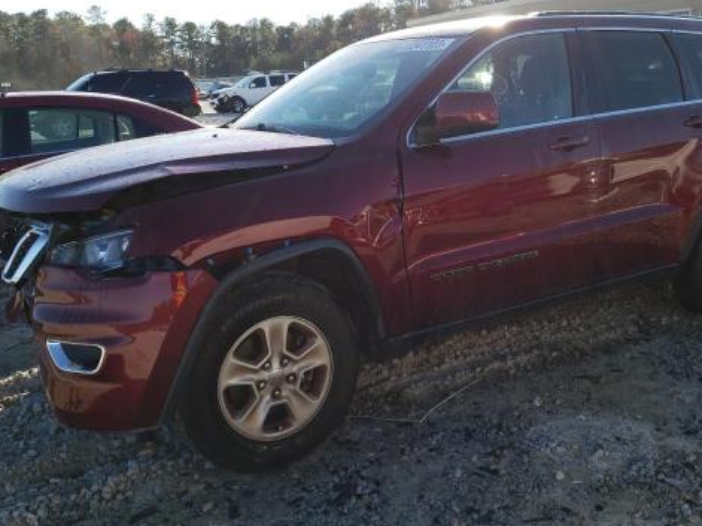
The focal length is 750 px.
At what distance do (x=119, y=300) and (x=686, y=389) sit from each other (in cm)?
275

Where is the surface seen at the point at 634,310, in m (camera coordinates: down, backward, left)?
(0.31, -4.79, -1.85)

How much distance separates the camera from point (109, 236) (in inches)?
111

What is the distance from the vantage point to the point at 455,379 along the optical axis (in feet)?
12.9

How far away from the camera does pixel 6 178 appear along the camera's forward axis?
340 centimetres

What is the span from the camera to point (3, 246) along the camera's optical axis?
11.6 feet

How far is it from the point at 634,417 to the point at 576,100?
1653 millimetres

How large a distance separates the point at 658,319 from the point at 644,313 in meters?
0.11

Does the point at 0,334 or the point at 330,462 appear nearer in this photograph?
the point at 330,462

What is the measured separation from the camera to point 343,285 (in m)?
3.33

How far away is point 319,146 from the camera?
3.22 metres

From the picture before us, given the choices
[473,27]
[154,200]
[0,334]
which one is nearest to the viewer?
[154,200]

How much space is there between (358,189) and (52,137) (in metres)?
4.03

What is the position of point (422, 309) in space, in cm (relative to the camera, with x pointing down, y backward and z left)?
(21, -340, -33)

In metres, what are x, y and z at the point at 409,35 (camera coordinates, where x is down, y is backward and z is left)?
(-1.25, -4.06, -0.32)

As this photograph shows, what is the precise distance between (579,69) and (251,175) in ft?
6.52

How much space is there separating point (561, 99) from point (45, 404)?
10.1 feet

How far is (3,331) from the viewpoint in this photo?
520cm

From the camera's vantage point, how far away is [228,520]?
114 inches

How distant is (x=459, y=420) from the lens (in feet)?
11.5

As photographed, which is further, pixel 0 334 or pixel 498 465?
pixel 0 334

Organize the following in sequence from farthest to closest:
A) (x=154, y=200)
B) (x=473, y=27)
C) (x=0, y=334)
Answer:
(x=0, y=334) > (x=473, y=27) > (x=154, y=200)

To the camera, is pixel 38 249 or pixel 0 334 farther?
pixel 0 334
